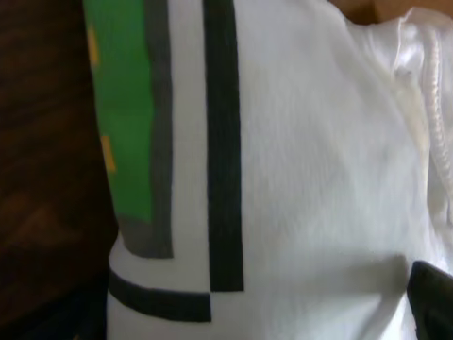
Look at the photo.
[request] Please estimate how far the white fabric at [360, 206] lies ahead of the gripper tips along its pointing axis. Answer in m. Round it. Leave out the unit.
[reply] 0.02
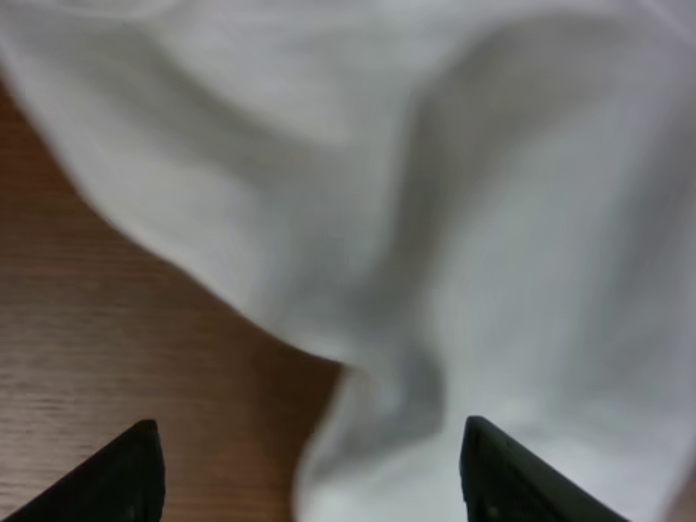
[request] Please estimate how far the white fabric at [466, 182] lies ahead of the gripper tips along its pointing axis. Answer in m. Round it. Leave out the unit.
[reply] 0.05
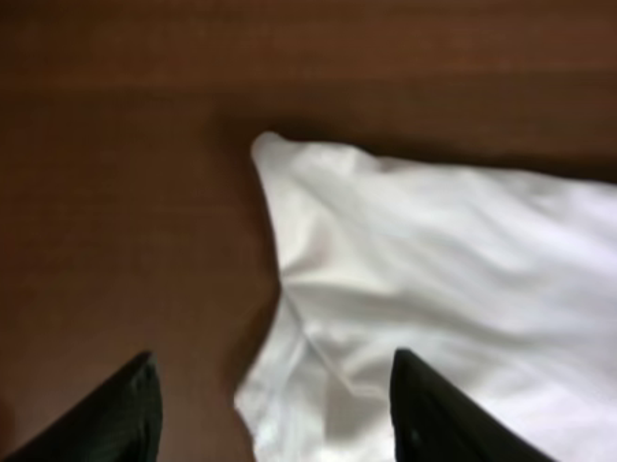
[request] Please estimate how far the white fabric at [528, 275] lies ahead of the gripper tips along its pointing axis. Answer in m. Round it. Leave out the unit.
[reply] 0.15
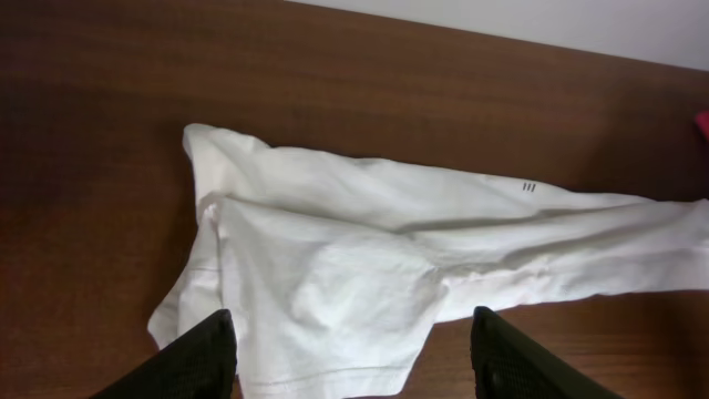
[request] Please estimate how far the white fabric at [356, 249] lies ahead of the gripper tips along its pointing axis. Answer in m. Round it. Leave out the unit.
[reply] 0.18
